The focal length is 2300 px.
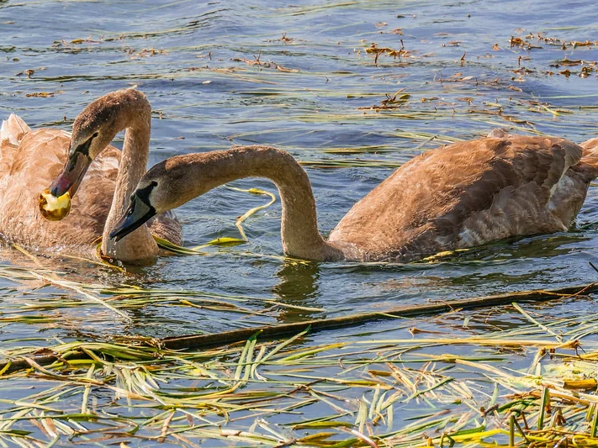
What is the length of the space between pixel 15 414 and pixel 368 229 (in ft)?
27.6

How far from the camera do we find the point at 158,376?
1291 centimetres

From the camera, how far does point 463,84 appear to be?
3075 centimetres

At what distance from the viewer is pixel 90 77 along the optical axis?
31.4 meters

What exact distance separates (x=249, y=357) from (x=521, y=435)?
9.19 feet

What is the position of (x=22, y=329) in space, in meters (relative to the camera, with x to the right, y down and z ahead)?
(-1.78, 0.68, 14.74)

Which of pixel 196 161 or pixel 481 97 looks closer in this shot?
pixel 196 161

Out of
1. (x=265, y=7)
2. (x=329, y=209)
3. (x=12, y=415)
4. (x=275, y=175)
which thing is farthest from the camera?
(x=265, y=7)

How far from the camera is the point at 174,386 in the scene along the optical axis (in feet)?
41.4

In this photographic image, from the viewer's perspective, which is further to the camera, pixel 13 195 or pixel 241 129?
pixel 241 129

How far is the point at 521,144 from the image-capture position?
837 inches

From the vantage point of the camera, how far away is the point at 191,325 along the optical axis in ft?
50.2

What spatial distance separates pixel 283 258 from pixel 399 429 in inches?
312

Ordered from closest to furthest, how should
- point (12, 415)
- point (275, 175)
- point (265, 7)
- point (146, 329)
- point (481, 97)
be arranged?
point (12, 415), point (146, 329), point (275, 175), point (481, 97), point (265, 7)

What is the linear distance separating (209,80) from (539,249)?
11675mm

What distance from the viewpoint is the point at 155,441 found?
11.3 meters

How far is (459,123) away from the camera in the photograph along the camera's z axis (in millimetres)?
27371

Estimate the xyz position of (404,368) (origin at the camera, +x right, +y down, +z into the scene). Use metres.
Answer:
(0.60, 0.82, 12.99)

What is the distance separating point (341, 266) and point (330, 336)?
4.58 meters

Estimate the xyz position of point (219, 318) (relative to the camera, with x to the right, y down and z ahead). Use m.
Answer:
(-0.54, 0.65, 15.63)

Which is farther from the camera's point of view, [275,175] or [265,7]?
[265,7]

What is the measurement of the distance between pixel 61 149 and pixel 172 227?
1.50m

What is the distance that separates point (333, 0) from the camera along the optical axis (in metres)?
40.0
